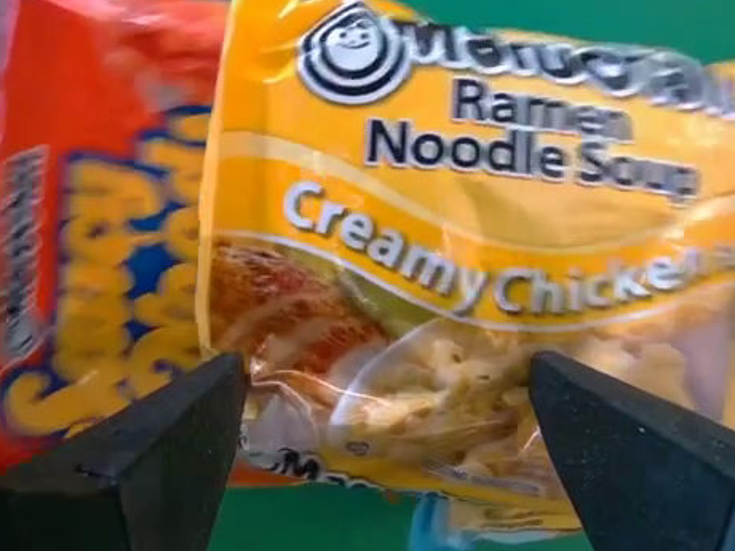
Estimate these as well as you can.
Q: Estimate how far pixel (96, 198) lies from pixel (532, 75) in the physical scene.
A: 108 mm
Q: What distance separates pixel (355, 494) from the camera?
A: 168 mm
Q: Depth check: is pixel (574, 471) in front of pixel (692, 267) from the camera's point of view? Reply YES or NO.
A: YES
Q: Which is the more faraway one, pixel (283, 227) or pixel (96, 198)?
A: pixel (96, 198)
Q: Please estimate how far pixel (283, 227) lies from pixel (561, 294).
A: 59 mm
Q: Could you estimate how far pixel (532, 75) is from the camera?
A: 112 mm
